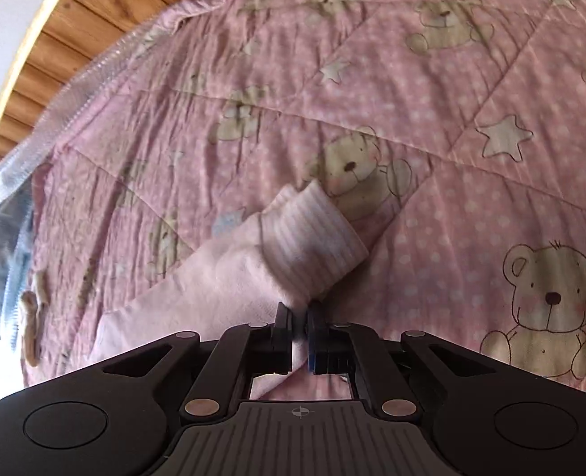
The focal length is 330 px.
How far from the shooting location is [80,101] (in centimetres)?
50.8

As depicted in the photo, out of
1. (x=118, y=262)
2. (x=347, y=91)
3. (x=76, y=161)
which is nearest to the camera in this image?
(x=347, y=91)

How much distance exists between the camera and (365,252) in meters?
0.155

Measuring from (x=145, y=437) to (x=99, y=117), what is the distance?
2.102ft

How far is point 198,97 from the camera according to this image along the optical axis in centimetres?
31.3

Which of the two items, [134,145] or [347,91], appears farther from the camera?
[134,145]

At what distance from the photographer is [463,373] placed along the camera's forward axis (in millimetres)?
71

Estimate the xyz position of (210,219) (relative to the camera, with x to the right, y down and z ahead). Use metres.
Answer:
(-0.061, -0.014, 0.244)

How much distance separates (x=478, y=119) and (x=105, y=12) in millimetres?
560

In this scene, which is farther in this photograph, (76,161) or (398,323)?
(76,161)

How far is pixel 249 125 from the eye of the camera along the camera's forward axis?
0.245 meters

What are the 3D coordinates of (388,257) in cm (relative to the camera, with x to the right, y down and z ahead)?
(4.6, 0.9, 15.6)

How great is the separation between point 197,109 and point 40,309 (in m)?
0.468

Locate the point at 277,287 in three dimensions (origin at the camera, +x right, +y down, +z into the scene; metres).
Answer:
(-0.007, 0.022, 0.146)

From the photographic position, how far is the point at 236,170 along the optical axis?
0.794 ft

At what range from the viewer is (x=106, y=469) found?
37 millimetres

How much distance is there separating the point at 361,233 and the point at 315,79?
0.411ft

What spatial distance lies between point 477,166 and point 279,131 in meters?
0.135

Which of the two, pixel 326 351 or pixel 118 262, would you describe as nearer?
pixel 326 351

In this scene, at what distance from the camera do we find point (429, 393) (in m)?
0.066

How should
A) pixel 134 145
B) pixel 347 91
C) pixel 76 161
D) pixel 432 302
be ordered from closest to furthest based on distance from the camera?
1. pixel 432 302
2. pixel 347 91
3. pixel 134 145
4. pixel 76 161

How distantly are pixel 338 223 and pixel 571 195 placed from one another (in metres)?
0.111

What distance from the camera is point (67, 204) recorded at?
20.56 inches
